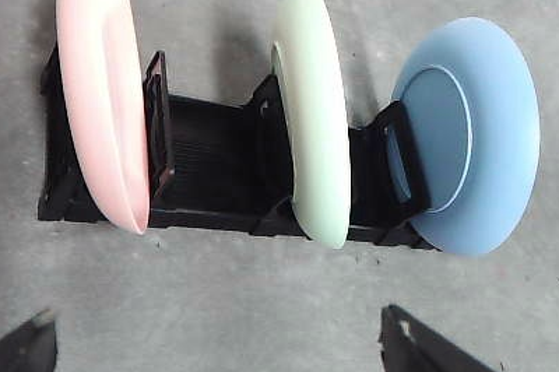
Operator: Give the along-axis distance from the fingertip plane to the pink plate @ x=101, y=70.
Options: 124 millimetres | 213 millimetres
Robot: 213 millimetres
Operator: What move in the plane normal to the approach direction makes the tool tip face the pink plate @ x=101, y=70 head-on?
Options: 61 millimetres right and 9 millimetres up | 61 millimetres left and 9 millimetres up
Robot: 61 millimetres left and 9 millimetres up
